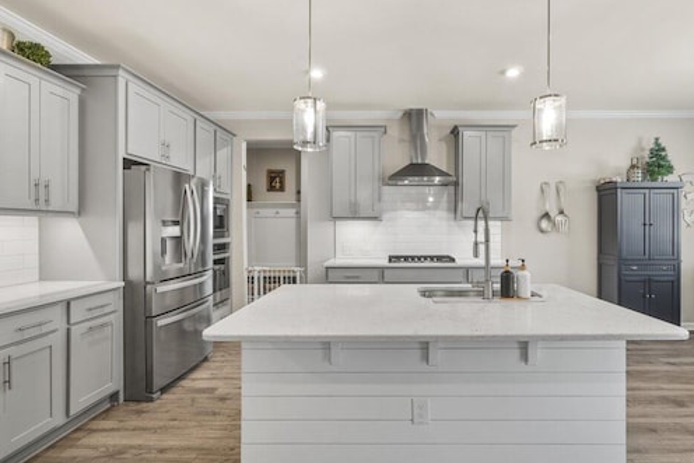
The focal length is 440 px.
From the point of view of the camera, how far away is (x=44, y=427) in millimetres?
2554

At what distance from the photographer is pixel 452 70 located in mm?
3754

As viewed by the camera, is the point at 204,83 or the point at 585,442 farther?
the point at 204,83

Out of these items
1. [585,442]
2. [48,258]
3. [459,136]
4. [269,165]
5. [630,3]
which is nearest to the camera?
[585,442]

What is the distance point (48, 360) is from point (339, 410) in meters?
1.73

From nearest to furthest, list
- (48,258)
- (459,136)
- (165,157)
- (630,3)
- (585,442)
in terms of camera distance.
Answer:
(585,442) → (630,3) → (48,258) → (165,157) → (459,136)

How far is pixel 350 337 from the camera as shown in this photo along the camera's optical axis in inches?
63.8

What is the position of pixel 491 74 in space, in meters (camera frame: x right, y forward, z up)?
(1.32, 3.84, 1.42)

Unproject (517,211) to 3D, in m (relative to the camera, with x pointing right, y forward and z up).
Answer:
(2.06, 5.10, 0.24)

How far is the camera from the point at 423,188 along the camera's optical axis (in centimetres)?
509

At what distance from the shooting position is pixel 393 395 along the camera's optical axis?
200 cm

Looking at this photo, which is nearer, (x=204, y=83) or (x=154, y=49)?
(x=154, y=49)

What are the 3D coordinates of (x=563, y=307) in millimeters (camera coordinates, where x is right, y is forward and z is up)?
(1054, 2043, -367)

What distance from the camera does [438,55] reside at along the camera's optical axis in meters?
3.42

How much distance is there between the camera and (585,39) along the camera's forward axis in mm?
3051

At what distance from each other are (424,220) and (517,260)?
1143mm

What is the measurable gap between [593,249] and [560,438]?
148 inches

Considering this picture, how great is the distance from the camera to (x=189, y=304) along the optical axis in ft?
12.4

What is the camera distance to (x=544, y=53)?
3366mm

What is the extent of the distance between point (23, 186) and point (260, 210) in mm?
3842

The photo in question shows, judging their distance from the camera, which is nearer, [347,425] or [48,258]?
[347,425]

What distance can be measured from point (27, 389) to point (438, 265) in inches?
131

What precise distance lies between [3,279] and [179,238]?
1.10m
